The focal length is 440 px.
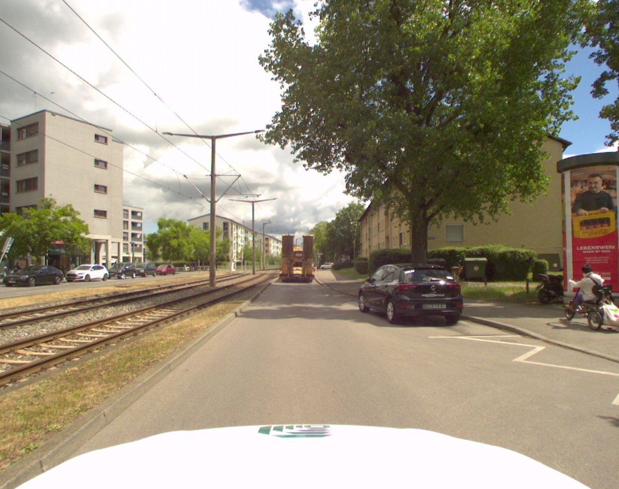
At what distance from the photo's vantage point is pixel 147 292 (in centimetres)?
2361

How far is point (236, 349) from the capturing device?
7.57 meters

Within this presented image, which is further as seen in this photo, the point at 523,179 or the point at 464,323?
the point at 523,179

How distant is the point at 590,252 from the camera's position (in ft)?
40.3

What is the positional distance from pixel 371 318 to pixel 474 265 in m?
17.6

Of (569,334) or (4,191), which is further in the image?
(4,191)

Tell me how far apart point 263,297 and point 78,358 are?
11261 millimetres

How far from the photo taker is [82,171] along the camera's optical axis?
46135 millimetres

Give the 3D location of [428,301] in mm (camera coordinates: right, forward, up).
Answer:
(2718, 10337, -1323)

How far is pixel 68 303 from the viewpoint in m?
17.0

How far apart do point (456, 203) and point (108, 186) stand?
40.6m

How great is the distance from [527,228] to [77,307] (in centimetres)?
3103

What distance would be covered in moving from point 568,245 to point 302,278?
20.8m

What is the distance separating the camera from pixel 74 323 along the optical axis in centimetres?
1171

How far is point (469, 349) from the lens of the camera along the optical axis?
7.56 metres

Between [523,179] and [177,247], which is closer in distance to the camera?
[523,179]

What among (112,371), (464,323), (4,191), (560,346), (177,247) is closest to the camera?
(112,371)

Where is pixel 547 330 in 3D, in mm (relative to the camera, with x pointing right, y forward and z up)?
(4768, 9141, -1729)

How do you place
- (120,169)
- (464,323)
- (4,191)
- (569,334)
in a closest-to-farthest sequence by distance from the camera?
(569,334) → (464,323) → (4,191) → (120,169)

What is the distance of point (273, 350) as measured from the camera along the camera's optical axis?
292 inches

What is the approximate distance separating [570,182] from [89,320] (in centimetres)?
1400

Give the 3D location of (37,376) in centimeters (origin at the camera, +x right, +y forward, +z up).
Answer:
(-396, 614, -190)

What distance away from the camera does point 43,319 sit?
12133 millimetres
